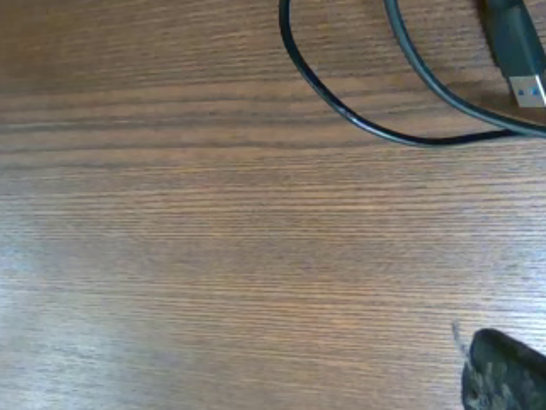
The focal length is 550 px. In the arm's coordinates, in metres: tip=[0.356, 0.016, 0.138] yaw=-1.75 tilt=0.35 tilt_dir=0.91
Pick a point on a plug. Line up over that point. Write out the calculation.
Plug: pixel (509, 24)
Going straight down, the gripper lands at: (316, 145)
Gap right in the image ~ 0.063 m
Gap up in the image ~ 0.051 m
Image right, in the arm's axes = (cos(yaw), sin(yaw)) = (cos(-1.75), sin(-1.75)) = (-0.178, -0.984)
Image up, in the arm's axes = (-sin(yaw), cos(yaw)) = (0.984, -0.178)
Move = gap right * image right + gap up * image up = 0.063 * (-0.178, -0.984) + 0.051 * (0.984, -0.178) = (0.039, -0.071) m
New position = tip + move = (0.356, 0.016) + (0.039, -0.071) = (0.395, -0.055) m
Length of the move = sqrt(0.039**2 + (-0.071)**2) = 0.081 m
Lined up already (within 0.02 m)? 0.081 >= 0.02, so no
